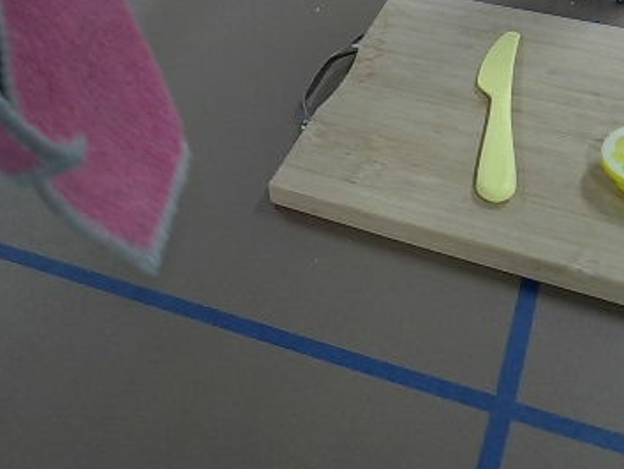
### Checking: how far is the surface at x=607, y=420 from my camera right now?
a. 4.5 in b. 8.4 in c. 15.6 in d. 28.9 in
c. 15.6 in

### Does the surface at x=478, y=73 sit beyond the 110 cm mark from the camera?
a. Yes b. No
b. No

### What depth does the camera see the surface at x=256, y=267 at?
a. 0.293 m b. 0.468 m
b. 0.468 m

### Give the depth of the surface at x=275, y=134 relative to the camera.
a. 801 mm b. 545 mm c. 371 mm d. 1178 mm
b. 545 mm

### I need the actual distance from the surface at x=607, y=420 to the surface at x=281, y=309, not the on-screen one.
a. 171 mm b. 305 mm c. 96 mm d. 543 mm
a. 171 mm

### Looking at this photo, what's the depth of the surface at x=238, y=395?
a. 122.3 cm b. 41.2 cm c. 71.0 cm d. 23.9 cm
b. 41.2 cm

